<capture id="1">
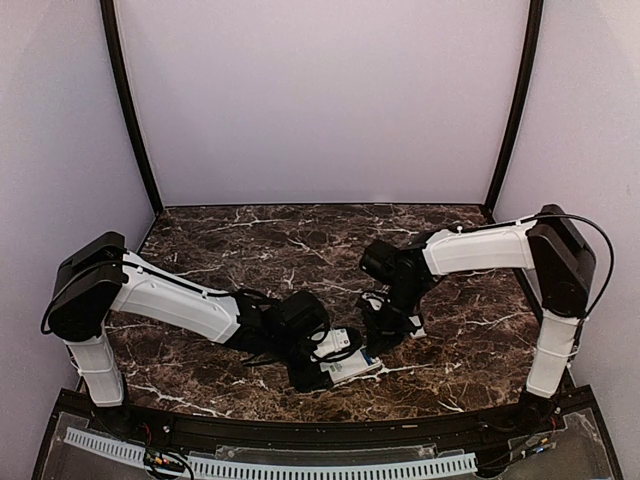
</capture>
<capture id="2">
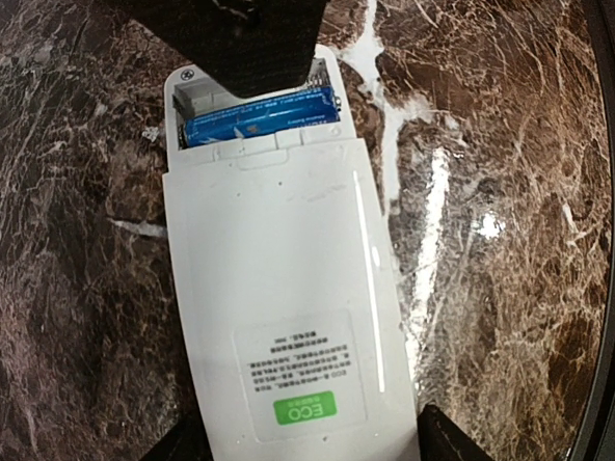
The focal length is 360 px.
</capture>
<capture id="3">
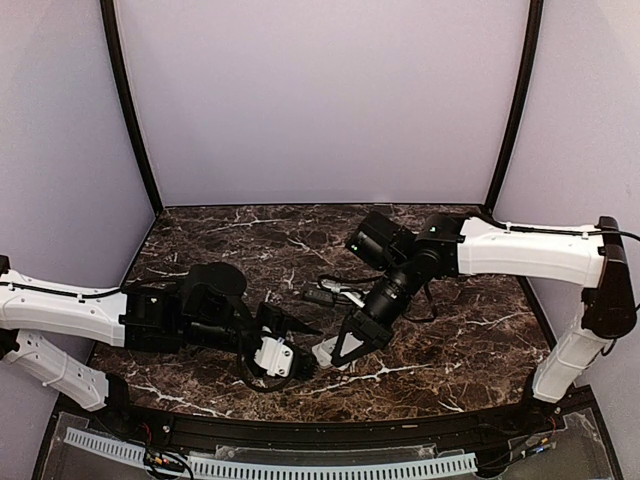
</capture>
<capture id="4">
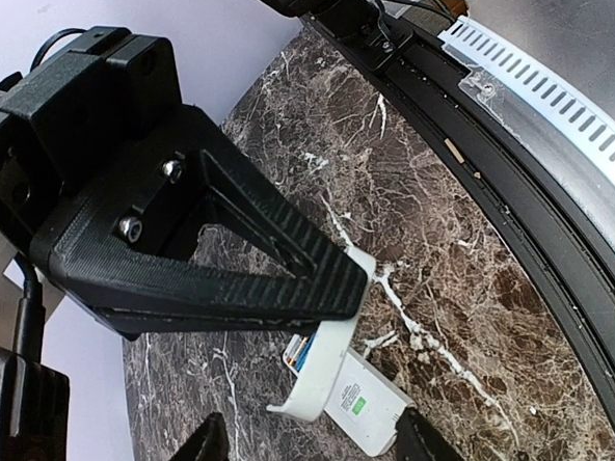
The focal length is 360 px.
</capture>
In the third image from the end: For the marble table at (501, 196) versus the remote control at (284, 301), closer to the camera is the remote control.
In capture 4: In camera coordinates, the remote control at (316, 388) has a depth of 3.4 inches.
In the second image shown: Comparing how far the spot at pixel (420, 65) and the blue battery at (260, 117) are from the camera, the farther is the spot at pixel (420, 65).
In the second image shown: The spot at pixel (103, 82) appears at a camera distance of 4.3 inches.
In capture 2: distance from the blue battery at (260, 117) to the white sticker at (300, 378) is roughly 2.6 inches
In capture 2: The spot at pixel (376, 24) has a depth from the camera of 4.5 inches.
